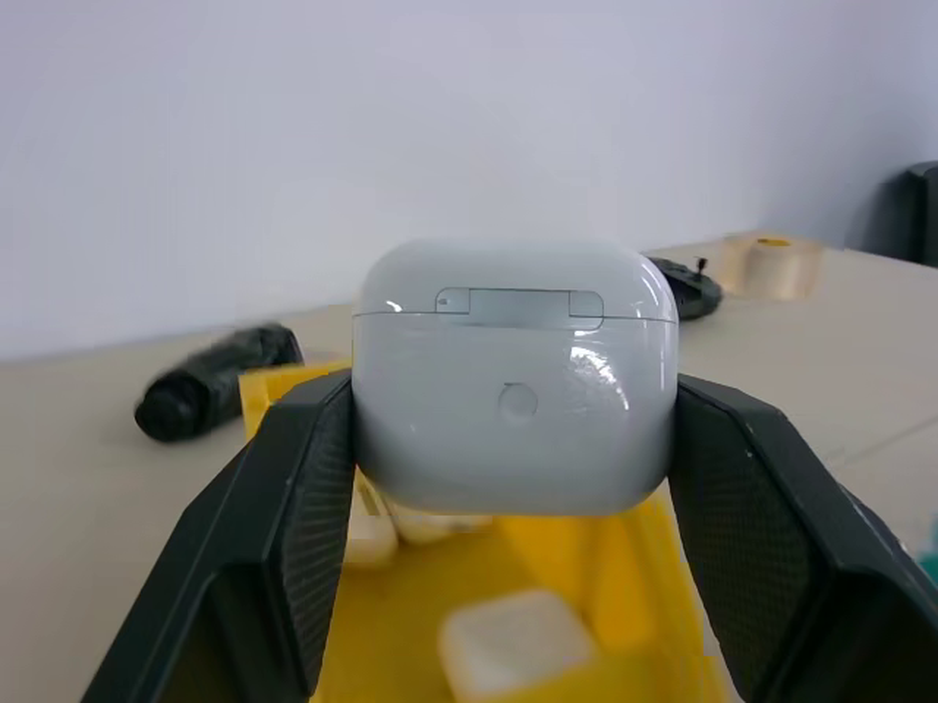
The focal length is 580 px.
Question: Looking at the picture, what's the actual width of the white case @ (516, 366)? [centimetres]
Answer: I'd put it at 5.0 cm.

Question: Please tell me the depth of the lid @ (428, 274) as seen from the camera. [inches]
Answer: Depth: 3.5 in.

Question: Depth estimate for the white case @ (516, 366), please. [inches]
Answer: The white case @ (516, 366) sits about 3.5 in away.

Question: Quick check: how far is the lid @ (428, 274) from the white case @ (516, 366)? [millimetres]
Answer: Looks like 20 mm.

